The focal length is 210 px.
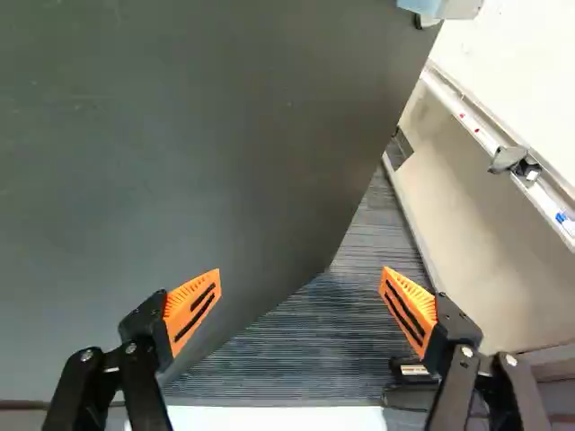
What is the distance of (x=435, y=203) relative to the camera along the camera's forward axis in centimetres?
118.6

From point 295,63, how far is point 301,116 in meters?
0.072

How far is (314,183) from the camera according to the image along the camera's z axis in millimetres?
479

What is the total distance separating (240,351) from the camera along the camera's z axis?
2.833 feet

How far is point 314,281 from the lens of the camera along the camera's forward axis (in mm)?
1074

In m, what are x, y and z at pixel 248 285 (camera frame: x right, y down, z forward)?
(-0.139, 0.181, 0.633)

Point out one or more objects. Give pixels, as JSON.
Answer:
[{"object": "flat black door", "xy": [181, 162]}]

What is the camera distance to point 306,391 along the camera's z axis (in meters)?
0.808

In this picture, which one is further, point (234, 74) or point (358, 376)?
point (358, 376)

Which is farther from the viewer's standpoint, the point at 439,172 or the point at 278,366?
the point at 439,172

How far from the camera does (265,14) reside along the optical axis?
0.683 feet

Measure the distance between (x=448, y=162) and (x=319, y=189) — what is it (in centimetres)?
101.4

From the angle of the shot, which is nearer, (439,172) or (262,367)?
(262,367)

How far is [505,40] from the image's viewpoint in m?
0.714

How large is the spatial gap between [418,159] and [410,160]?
0.089m

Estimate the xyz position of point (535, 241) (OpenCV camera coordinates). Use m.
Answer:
(0.824, 0.059, 0.710)

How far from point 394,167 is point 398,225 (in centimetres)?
60.2

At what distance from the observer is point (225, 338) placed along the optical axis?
2.751 feet
